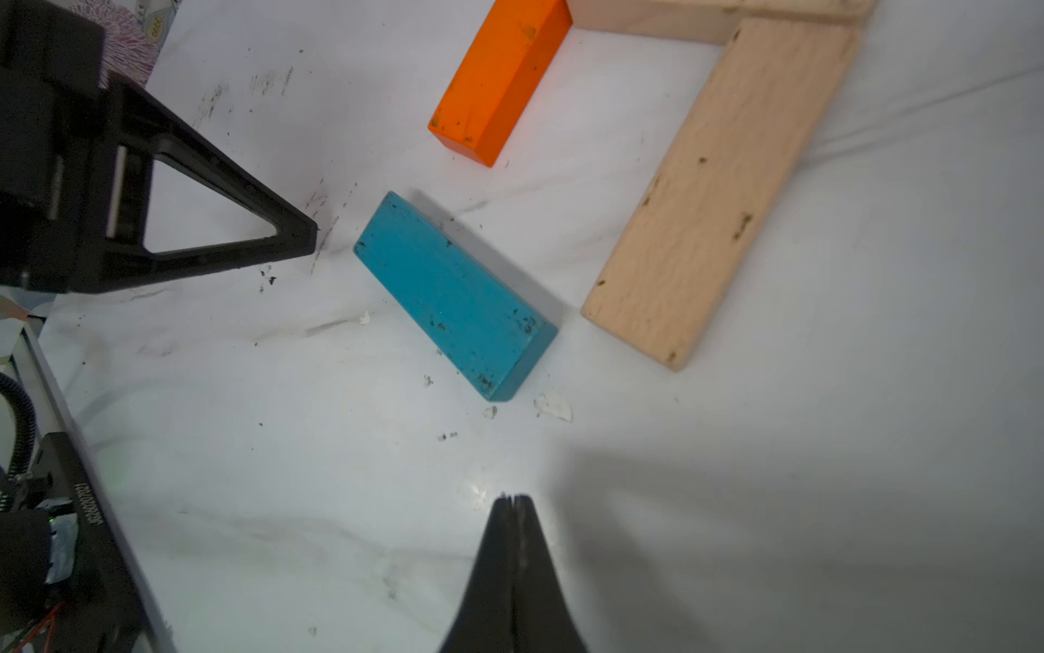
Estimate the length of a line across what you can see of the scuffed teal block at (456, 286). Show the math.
Real span ≈ 2.9 cm
Edge pixels: (422, 328), (477, 262)
Span in the image = √((477 - 422)² + (328 - 262)²) = 86 px
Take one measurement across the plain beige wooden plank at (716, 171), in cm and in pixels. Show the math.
Real span ≈ 2.9 cm
Edge pixels: (671, 146), (772, 203)
Span in the image = √((772 - 671)² + (203 - 146)²) = 116 px
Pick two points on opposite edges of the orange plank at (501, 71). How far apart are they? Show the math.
Real span ≈ 3.1 cm
Edge pixels: (467, 52), (534, 89)
Span in the image = √((534 - 467)² + (89 - 52)²) = 77 px
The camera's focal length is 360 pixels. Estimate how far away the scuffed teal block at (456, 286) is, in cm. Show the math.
Depth = focal length × real span / span in the image = 360 × 2.9 / 86 = 12.1 cm
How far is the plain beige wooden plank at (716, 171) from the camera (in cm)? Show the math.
Depth = focal length × real span / span in the image = 360 × 2.9 / 116 = 9.0 cm
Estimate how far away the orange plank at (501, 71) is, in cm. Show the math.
Depth = focal length × real span / span in the image = 360 × 3.1 / 77 = 14.5 cm
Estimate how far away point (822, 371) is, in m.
0.090
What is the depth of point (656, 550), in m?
0.099
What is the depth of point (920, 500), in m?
0.079
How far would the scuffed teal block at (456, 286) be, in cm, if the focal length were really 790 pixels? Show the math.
Depth = focal length × real span / span in the image = 790 × 2.9 / 86 = 26.6 cm
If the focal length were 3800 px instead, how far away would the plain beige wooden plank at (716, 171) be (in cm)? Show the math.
Depth = focal length × real span / span in the image = 3800 × 2.9 / 116 = 95.0 cm
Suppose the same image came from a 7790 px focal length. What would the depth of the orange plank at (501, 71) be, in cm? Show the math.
Depth = focal length × real span / span in the image = 7790 × 3.1 / 77 = 313.6 cm
